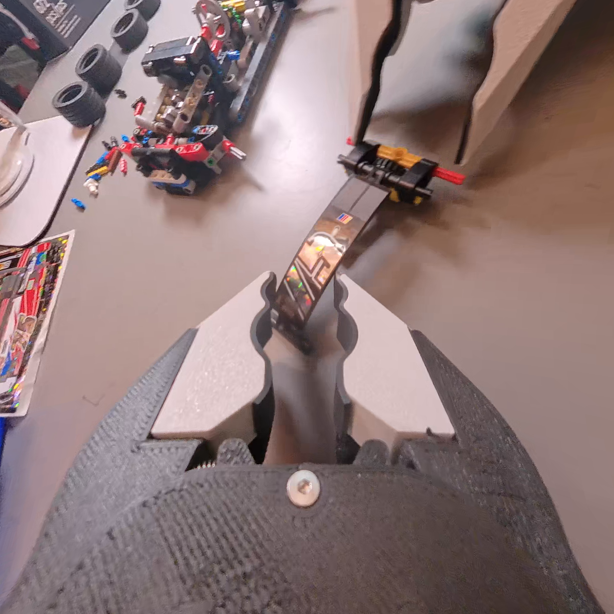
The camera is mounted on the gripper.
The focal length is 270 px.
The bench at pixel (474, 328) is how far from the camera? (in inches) 5.1
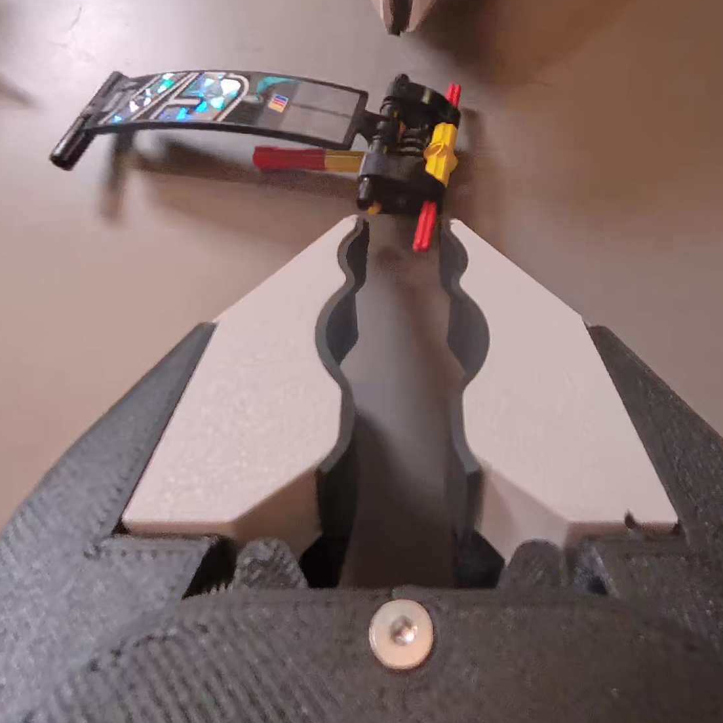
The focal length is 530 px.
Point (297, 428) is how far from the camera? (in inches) 3.1
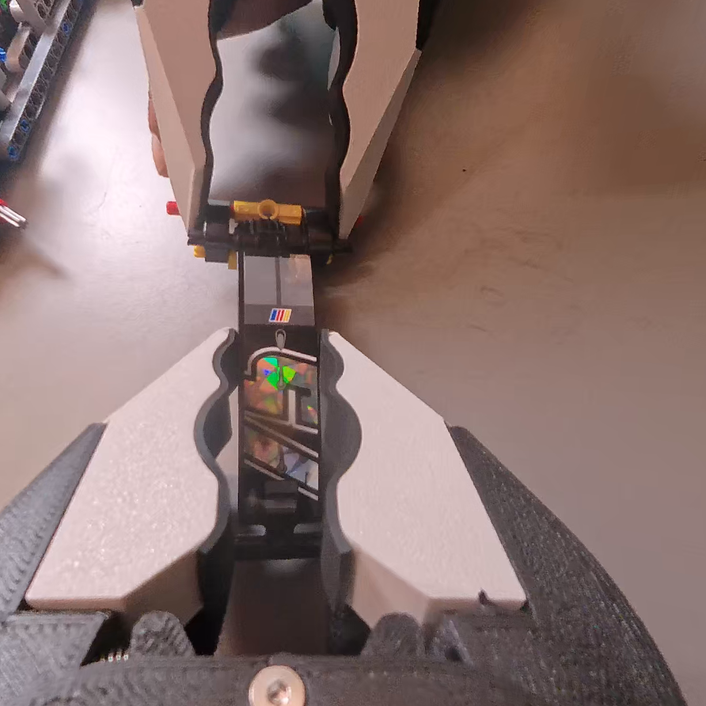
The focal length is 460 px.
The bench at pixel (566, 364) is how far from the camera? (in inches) 6.3
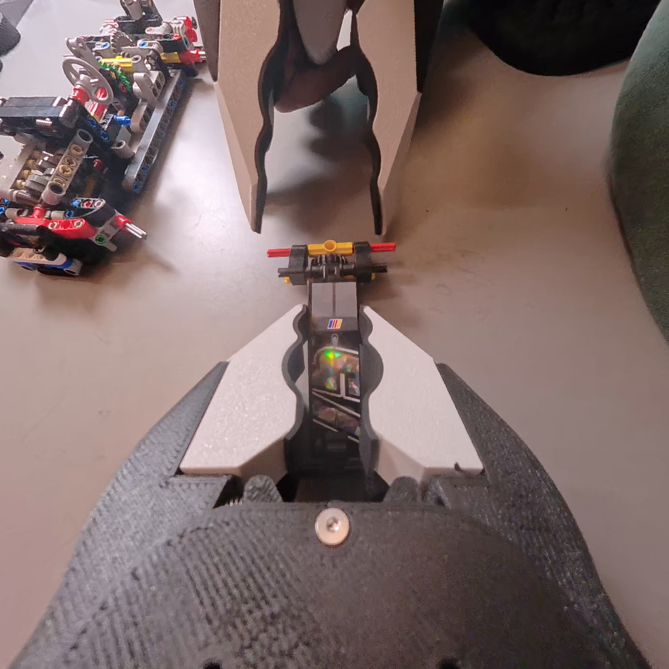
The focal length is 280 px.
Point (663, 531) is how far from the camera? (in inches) 4.6
